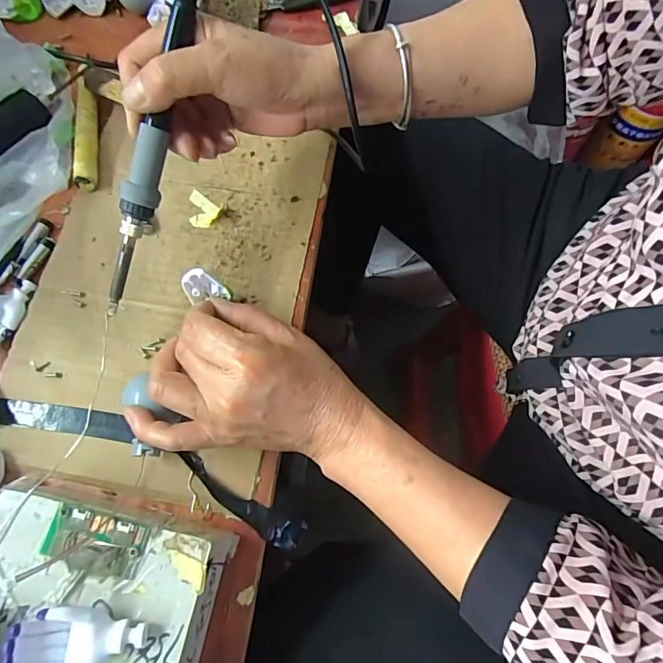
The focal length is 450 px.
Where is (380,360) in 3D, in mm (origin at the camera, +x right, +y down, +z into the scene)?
(101, 60, 936)

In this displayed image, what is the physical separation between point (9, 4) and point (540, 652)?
2.146 feet

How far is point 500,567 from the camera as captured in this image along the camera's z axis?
0.25 meters

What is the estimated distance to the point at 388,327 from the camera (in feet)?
3.30

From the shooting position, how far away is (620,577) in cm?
24.4

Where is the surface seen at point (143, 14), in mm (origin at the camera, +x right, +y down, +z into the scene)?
(-180, -303, 432)

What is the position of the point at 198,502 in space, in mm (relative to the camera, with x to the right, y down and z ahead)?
(-84, 107, 285)

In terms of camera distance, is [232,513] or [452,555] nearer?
[452,555]

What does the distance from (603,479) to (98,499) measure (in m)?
0.33

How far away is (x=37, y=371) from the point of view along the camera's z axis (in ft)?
1.03

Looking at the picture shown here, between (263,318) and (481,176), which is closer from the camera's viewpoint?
(263,318)

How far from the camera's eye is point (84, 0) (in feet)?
1.41

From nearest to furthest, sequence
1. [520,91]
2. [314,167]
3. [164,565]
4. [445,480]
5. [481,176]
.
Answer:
[164,565], [445,480], [520,91], [314,167], [481,176]

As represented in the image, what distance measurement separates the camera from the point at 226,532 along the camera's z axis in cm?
28.3

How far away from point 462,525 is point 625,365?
0.12 m

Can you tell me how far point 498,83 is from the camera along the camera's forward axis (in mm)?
313

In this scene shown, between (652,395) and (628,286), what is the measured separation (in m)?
0.06

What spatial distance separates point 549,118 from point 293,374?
0.30 meters

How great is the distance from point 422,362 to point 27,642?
0.70 meters

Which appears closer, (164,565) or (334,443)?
(164,565)

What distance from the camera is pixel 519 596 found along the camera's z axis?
0.24 m

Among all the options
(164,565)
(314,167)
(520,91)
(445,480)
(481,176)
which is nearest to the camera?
(164,565)

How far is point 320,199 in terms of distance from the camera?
1.190 ft
